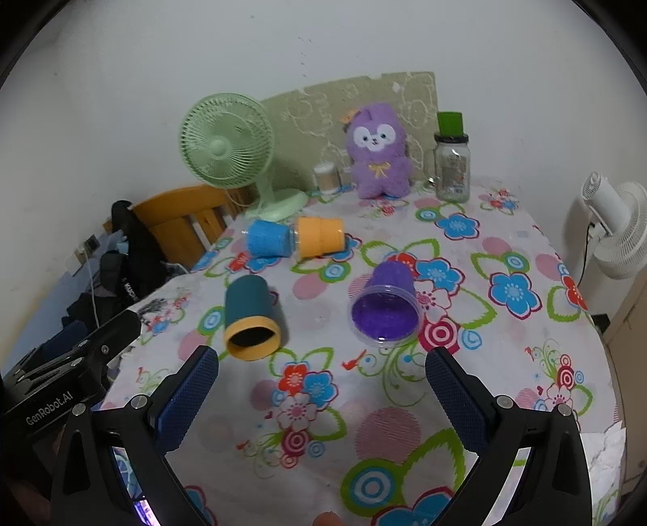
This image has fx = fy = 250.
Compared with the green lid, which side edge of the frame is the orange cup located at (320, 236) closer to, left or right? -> Left
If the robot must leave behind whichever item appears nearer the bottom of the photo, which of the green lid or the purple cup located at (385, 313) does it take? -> The green lid
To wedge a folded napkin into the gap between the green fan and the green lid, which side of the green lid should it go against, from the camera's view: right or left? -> Left
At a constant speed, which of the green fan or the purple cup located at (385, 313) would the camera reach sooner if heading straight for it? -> The purple cup
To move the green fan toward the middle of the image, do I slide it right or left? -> Right
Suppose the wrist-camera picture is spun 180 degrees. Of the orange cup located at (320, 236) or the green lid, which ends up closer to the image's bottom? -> The green lid
